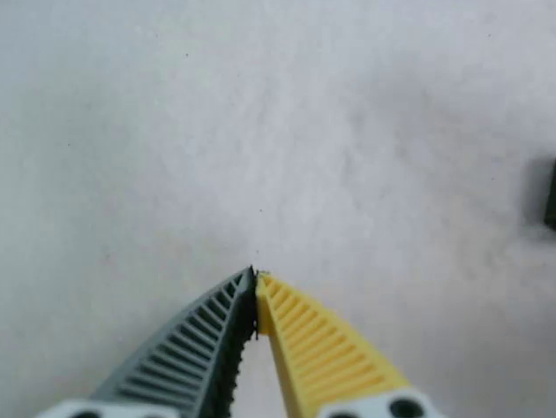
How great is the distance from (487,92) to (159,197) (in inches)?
5.94

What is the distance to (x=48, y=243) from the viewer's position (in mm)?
168

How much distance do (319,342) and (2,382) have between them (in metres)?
0.132

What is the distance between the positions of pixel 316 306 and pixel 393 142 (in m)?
0.091

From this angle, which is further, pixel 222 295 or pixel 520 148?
pixel 520 148

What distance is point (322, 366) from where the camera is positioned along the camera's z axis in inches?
3.57

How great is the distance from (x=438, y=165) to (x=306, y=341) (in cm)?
10.4

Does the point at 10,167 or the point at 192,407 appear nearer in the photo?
the point at 192,407

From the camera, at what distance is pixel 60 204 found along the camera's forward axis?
0.567 ft

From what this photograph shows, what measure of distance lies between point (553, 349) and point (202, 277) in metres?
0.133

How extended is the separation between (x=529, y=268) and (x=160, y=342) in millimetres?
137

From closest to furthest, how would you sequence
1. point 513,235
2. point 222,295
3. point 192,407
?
point 192,407 → point 222,295 → point 513,235

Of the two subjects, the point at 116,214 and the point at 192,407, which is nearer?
the point at 192,407

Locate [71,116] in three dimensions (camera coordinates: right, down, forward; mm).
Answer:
(-95, -43, 186)

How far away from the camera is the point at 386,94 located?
7.03 inches

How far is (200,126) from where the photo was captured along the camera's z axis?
0.180 metres

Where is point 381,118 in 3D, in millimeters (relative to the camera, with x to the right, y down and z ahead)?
(46, -40, 175)

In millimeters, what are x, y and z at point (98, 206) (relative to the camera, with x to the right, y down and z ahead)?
(-77, -1, 171)

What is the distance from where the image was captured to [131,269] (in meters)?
0.162

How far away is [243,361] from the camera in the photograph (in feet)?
0.490

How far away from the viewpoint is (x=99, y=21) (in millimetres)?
202

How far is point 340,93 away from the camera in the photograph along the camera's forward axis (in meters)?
0.180

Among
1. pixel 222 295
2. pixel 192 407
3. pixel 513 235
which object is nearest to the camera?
pixel 192 407
